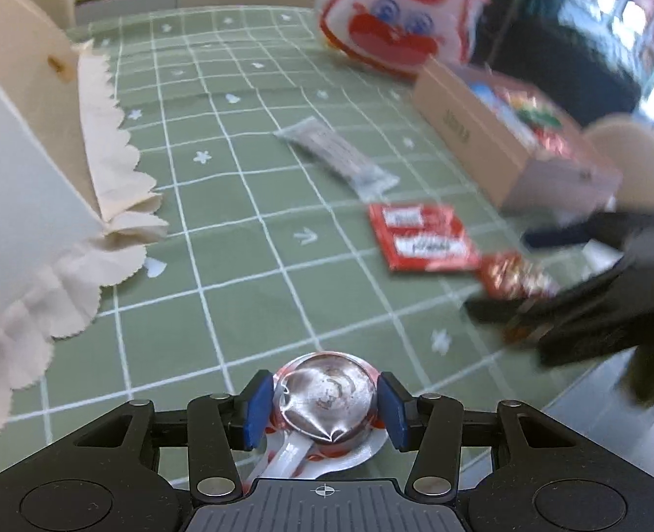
- Camera distance of the spot at [528, 412] (centimetres)? Number only.
= 8.2
- Along the viewing direction, how far away is the jelly cup located at [328, 404] (centimetres)? Number only.
= 13.2
- How far into the scene is the spot at [109, 87], counting from the camera (centimetres)? Number only.
= 32.3
